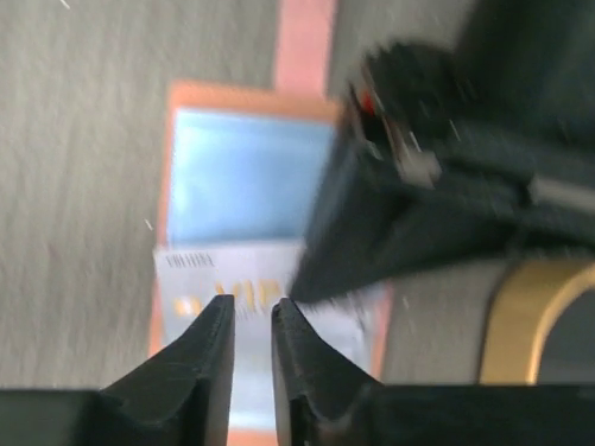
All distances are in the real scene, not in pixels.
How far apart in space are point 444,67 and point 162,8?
0.367ft

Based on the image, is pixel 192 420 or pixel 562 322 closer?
pixel 192 420

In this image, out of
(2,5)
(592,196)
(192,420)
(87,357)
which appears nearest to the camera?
(192,420)

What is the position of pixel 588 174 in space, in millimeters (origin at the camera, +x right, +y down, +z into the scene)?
(78, -13, 144)

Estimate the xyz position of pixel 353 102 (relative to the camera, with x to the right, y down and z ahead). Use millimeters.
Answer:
(19, -42, 182)

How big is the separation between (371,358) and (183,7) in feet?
0.56

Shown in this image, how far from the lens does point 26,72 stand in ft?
0.66

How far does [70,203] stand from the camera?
209 mm

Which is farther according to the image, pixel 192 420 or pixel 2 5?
pixel 2 5

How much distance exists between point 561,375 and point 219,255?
6.15 inches

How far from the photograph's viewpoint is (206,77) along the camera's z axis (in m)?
0.21

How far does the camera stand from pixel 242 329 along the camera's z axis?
218mm

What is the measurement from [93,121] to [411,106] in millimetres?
129

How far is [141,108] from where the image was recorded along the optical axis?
0.682 feet

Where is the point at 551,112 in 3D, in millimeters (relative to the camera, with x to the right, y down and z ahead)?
(68, -30, 144)

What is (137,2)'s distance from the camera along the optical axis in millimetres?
202

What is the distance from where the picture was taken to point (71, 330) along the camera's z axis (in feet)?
0.71

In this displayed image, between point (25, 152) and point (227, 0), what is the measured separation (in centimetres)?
10.3

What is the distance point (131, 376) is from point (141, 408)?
20 mm

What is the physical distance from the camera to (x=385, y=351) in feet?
0.78

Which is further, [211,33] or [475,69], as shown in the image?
[211,33]

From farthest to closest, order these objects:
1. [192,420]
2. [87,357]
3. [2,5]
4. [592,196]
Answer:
[87,357] → [2,5] → [592,196] → [192,420]

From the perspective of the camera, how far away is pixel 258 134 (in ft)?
0.69
